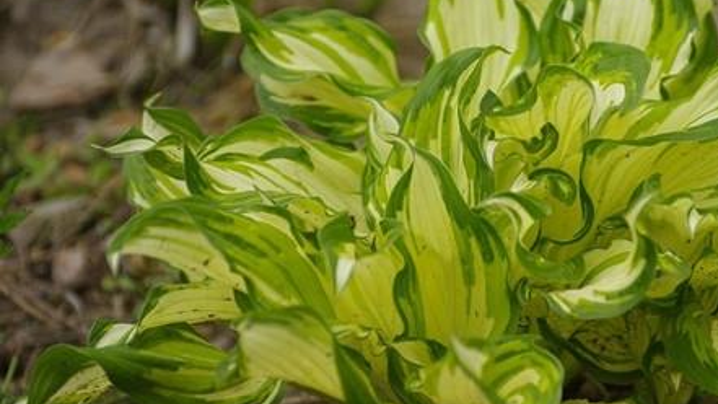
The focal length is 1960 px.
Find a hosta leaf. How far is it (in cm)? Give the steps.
Pixel: (155, 378)
Edge pixels: (35, 368), (279, 391)
Size in pixels = sqrt((279 - 35)^2 + (391 - 368)^2) = 245 px
Physical size ≈ 9.4 cm
Depth = focal length * physical size / size in pixels = 1960 * 9.4 / 245 = 75.2 cm
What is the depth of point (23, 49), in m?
1.142
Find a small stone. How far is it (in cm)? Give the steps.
Pixel: (61, 82)
Edge pixels: (12, 93), (106, 72)
Size in pixels = sqrt((106 - 12)^2 + (93 - 72)^2) = 96 px
Physical size ≈ 5.5 cm
Depth = focal length * physical size / size in pixels = 1960 * 5.5 / 96 = 112.3 cm
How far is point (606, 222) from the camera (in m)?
0.787
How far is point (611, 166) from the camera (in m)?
0.784
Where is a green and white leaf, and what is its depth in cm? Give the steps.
Pixel: (313, 64)
Edge pixels: (197, 10), (396, 101)
Size in pixels = sqrt((396 - 197)^2 + (101 - 10)^2) = 219 px
Physical size ≈ 9.4 cm
Depth = focal length * physical size / size in pixels = 1960 * 9.4 / 219 = 84.1 cm
